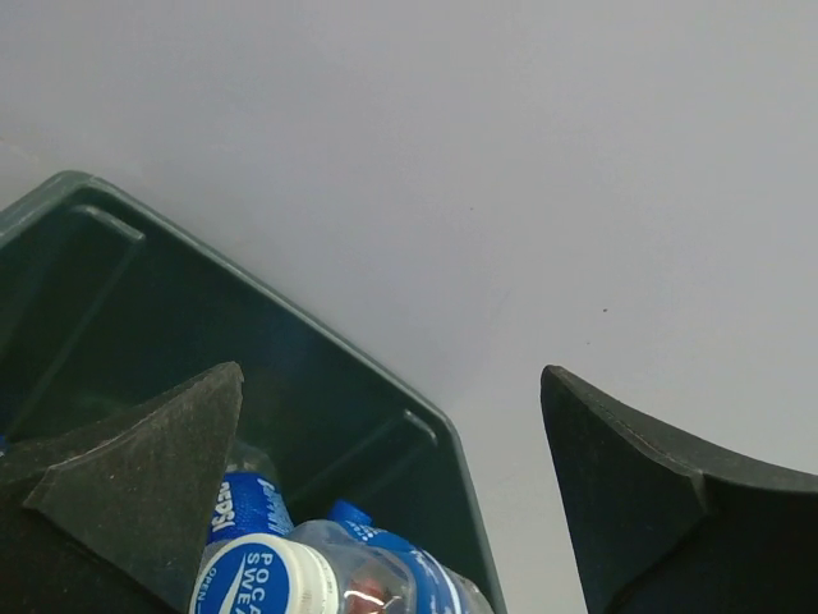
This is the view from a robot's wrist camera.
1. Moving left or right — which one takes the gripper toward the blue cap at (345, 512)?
Left.
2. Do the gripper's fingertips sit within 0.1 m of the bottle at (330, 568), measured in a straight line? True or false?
False.
